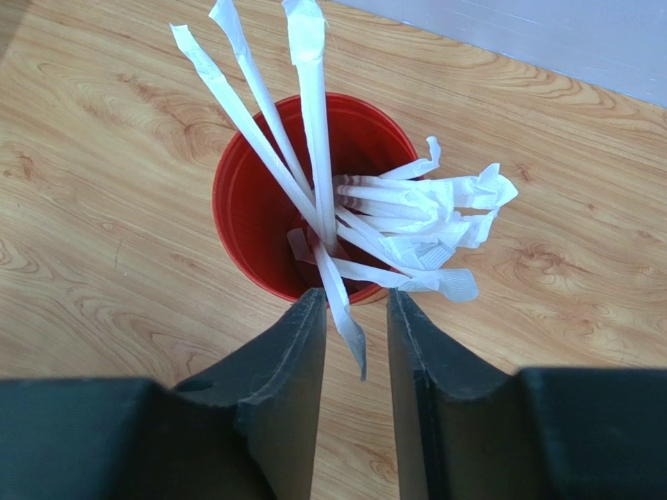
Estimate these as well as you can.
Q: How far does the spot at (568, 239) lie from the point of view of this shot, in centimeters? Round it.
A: 34 cm
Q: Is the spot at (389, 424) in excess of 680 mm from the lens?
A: no
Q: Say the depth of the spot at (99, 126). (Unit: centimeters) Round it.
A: 42 cm
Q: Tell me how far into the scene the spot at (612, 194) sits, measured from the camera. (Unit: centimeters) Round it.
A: 34 cm
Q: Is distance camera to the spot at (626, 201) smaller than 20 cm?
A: no
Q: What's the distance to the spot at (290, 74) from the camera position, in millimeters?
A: 391 mm
